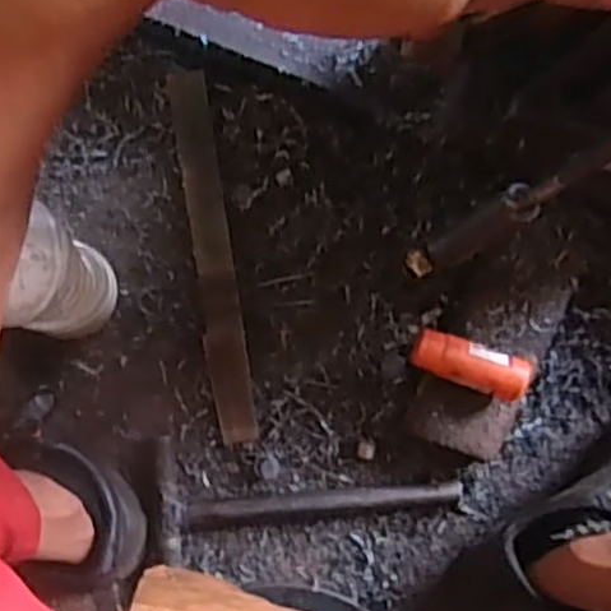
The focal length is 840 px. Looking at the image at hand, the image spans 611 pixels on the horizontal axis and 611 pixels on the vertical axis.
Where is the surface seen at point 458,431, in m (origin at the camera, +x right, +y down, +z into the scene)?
(0.121, 0.104, 0.692)

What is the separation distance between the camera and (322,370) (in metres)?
0.736

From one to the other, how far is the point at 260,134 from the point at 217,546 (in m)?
0.357

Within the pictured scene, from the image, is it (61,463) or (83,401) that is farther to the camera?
(83,401)

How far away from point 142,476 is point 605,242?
0.429 meters

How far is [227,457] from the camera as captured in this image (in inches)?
28.48

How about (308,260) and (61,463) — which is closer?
(61,463)

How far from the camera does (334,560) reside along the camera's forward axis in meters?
0.730

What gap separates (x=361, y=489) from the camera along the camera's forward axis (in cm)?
71.8

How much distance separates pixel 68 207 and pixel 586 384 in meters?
0.475

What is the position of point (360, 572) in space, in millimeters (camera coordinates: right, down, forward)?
(46, 234, 731)

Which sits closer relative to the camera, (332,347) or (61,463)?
(61,463)

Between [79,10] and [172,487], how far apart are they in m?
0.653

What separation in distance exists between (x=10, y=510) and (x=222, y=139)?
1.170ft

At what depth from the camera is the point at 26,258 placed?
0.447m

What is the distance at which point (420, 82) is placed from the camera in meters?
0.662

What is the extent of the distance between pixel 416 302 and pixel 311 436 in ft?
0.479

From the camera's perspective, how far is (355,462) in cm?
73.3

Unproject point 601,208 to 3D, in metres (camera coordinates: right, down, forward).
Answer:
(0.231, -0.075, 0.707)

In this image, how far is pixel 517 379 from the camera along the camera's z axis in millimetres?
668

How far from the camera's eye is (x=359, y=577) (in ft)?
2.397
